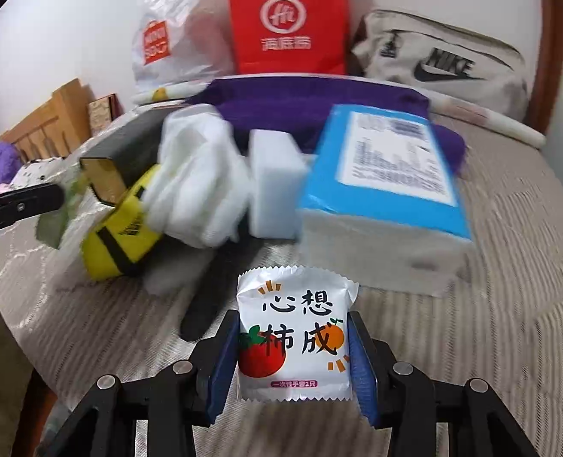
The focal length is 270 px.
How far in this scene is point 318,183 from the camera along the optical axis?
0.439 ft

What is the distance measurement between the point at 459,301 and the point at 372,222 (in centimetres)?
9.1

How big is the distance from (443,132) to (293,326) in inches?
9.17

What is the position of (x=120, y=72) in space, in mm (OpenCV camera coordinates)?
(-550, -541, 659)

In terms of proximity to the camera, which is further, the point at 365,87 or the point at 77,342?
the point at 365,87

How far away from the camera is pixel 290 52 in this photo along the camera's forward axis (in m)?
0.444

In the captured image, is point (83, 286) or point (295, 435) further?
point (83, 286)

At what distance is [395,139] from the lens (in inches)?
6.53

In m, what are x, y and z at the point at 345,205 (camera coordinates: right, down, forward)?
(0.030, -0.011, 0.121)

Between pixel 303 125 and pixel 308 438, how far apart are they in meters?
0.255

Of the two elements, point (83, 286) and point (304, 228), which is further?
point (83, 286)

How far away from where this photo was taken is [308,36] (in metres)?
0.410

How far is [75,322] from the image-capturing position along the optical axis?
5.80 inches

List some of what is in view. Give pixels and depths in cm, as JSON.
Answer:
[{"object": "black glove", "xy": [206, 301], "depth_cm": 15.4}, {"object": "white sponge block", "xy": [277, 189], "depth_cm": 15.4}, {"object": "blue tissue pack", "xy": [386, 185], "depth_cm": 12.7}]

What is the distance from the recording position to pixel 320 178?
0.137 m

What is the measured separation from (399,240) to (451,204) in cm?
3.6

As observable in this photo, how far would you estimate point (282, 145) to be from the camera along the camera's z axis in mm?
180

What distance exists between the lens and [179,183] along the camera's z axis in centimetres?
16.9
